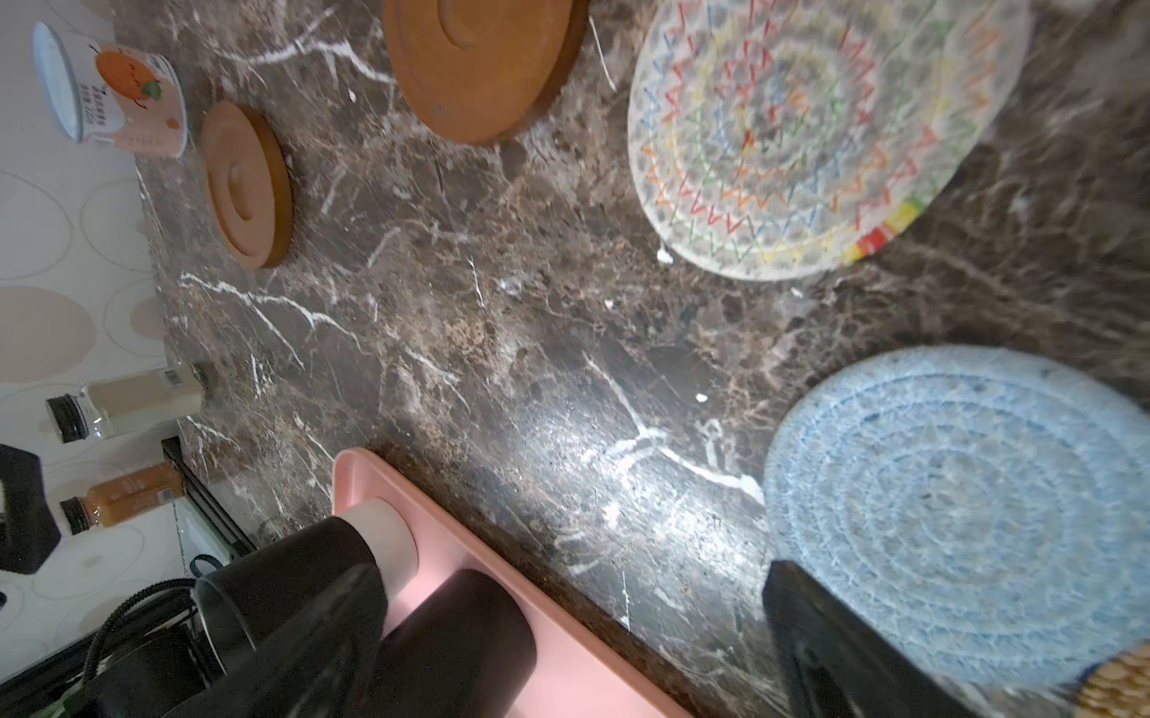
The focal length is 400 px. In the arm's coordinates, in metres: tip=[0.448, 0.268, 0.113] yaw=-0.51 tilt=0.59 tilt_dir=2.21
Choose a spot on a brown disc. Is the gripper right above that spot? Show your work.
Brown disc: pixel (481, 55)
Going straight down, the gripper lands at: (685, 432)
Offset right in the picture ≈ -0.095 m
Offset up in the picture ≈ 0.150 m
Picture right, in the arm's axes = (cos(yaw), sin(yaw)) = (cos(-0.51), sin(-0.51)) = (0.873, -0.488)
Picture up, in the arm's axes = (-sin(yaw), cos(yaw)) = (0.488, 0.873)
Move = offset right * picture right + offset up * picture up = -0.095 * (0.873, -0.488) + 0.150 * (0.488, 0.873) = (-0.010, 0.177) m
New position = tip + move = (0.448, 0.268) + (-0.010, 0.177) = (0.438, 0.445) m
Distance to move = sqrt((-0.010)^2 + 0.177^2) = 0.177 m
Lined up (within 0.02 m)? 0.177 >= 0.02, so no
